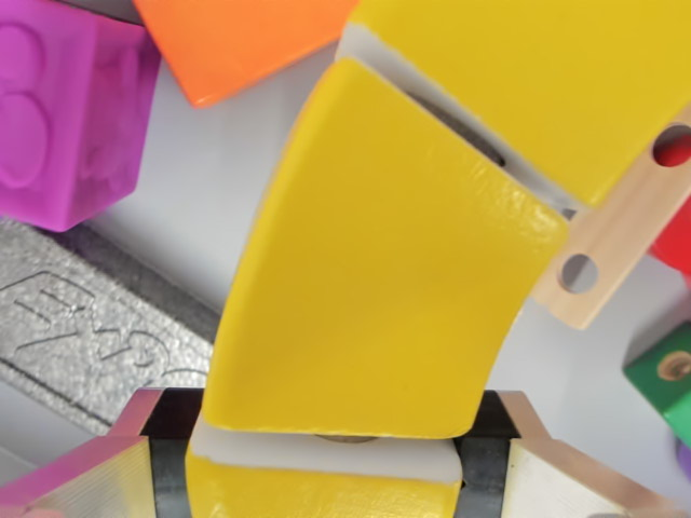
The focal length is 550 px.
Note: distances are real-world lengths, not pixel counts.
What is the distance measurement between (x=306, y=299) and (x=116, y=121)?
0.112 m

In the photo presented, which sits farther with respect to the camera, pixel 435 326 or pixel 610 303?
pixel 610 303

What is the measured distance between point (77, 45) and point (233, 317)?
95mm

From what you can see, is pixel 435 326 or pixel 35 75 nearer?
pixel 435 326

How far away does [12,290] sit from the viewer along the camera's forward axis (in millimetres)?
172

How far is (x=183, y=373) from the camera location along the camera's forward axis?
0.185 meters

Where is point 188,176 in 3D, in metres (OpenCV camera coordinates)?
(-0.057, -0.030, 0.190)

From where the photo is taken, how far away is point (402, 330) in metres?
0.077

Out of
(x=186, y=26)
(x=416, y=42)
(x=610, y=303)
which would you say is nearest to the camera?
(x=416, y=42)

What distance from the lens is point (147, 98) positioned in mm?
176

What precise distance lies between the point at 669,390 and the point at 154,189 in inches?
7.64

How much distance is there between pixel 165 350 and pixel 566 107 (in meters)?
0.152

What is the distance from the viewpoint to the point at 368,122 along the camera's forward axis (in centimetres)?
6.6

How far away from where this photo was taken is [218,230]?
0.645ft

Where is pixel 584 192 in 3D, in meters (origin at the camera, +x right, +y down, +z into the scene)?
(0.030, -0.009, 0.072)

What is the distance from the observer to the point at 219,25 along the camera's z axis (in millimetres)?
155

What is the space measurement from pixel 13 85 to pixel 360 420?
0.117m

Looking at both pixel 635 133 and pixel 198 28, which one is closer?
pixel 635 133

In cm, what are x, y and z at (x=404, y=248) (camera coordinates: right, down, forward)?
(0.7, -0.2, 7.2)

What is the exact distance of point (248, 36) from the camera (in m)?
0.157

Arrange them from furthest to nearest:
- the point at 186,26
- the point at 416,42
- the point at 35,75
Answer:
the point at 186,26
the point at 35,75
the point at 416,42

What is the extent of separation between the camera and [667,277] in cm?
20.6

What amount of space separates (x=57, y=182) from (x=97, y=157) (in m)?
0.015
